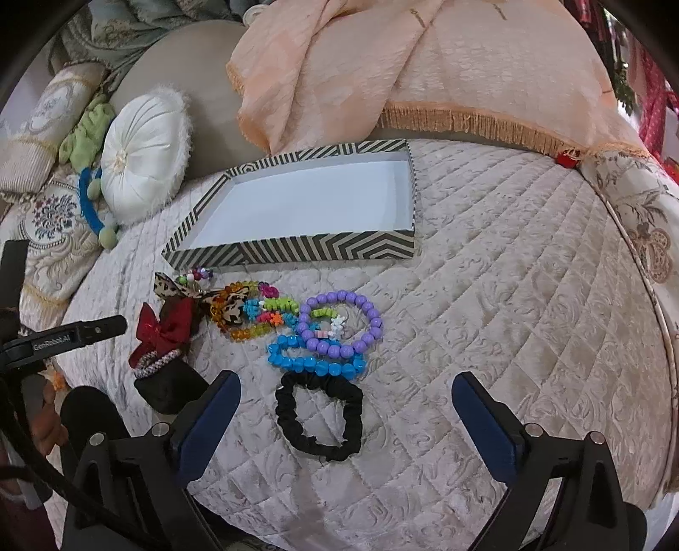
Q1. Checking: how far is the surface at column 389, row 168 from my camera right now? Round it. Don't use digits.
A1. thirty-five centimetres

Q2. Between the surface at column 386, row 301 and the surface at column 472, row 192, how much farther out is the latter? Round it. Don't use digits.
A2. seven centimetres

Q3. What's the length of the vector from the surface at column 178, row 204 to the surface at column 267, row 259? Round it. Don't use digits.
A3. forty-one centimetres

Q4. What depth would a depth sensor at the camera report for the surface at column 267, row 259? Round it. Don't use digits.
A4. twenty-seven centimetres

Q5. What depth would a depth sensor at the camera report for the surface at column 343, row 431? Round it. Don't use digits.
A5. sixteen centimetres

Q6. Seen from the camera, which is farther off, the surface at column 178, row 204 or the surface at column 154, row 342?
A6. the surface at column 178, row 204

